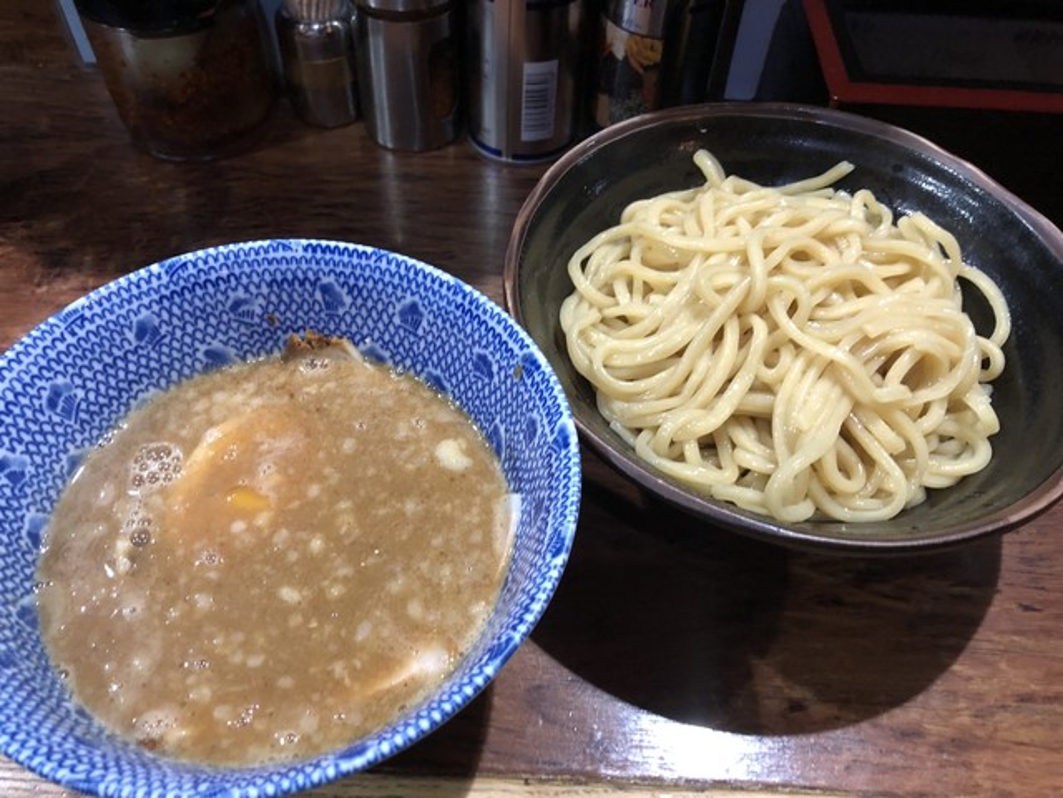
Q: Give me the width of the label on bottle at (538, 100), please.
A: Approximately 0.6 inches
Q: Give me the width of the cloudy brown soup, please.
A: Approximately 5.6 inches
Q: length the label on bottle at (538, 100) please
A: Approximately 1.4 inches
Q: What distance is the cloudy brown soup from the camera at?
A: Approximately 14.8 inches
Q: depth of the label on bottle at (538, 100)
A: Approximately 22.9 inches
Q: Compute the norm of the vector from the cloudy brown soup at (274, 559) to the label on bottle at (538, 100).
A: Approximately 11.3 inches
